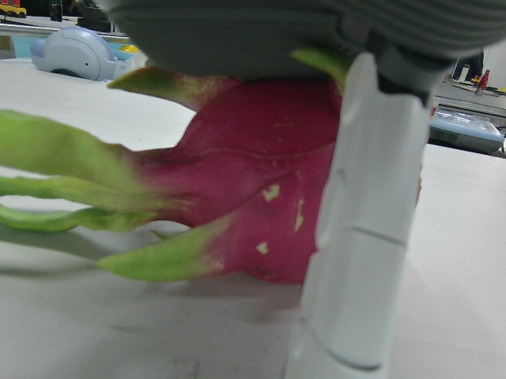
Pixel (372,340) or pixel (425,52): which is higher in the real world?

It's pixel (425,52).

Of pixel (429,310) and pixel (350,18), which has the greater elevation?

It's pixel (350,18).

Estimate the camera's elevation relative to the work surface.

It's 110 millimetres up.

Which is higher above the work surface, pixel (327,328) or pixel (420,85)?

It's pixel (420,85).

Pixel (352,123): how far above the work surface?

It's 95 millimetres up.

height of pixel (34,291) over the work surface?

Its height is 0 millimetres.

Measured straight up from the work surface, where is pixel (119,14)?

It's 107 millimetres up.

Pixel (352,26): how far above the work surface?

Its height is 113 millimetres.

